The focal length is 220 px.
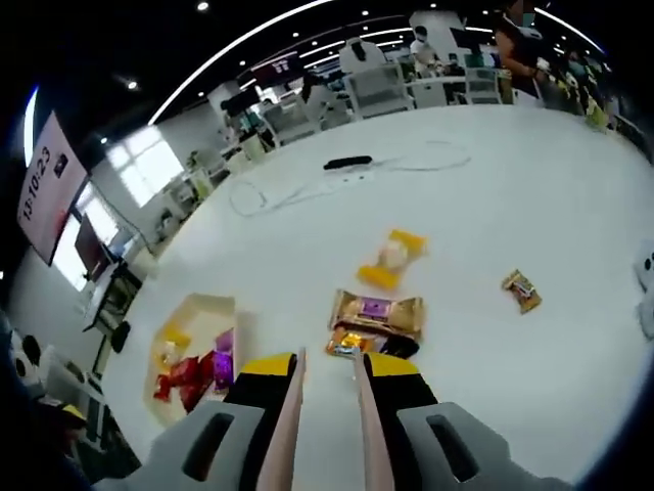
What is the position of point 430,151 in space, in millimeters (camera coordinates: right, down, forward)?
(209, -214, 383)

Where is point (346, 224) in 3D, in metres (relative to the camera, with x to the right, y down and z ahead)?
(0.023, -0.042, 0.306)

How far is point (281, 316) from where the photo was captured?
9.18 inches

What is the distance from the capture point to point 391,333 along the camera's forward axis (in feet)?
0.541

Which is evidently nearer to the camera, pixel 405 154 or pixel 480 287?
pixel 480 287

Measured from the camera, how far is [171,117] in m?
3.454

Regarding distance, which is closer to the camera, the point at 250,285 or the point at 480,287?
the point at 480,287

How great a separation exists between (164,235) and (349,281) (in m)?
4.842

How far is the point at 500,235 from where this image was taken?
0.192 meters

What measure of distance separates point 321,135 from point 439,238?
29.99 inches

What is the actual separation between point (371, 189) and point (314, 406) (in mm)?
321

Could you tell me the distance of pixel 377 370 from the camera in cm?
8.6

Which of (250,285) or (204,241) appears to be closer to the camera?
(250,285)

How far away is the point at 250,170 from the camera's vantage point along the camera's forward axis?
822 millimetres

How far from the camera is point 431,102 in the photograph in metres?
1.821

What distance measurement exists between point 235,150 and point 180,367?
3721 millimetres

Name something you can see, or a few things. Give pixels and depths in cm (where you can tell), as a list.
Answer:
- cream hexagonal tray (192,305): 27.8 cm
- small brown packet (521,289)
- yellow wrapped candy (390,258): 21.2 cm
- thin cable (394,167)

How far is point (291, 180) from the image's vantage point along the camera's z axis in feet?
1.707
